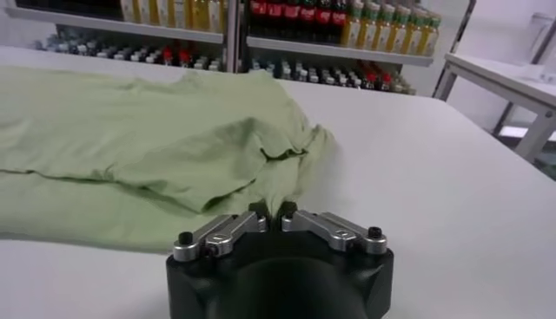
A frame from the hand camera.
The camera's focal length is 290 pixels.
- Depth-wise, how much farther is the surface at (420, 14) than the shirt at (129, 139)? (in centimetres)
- 95 centimeters
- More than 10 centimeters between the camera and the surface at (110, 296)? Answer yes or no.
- yes
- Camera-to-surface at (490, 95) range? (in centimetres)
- 212 centimeters
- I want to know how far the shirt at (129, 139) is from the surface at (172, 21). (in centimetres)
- 114 centimeters
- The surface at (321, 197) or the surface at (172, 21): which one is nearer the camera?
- the surface at (321, 197)
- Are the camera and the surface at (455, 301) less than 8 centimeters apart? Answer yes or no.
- no
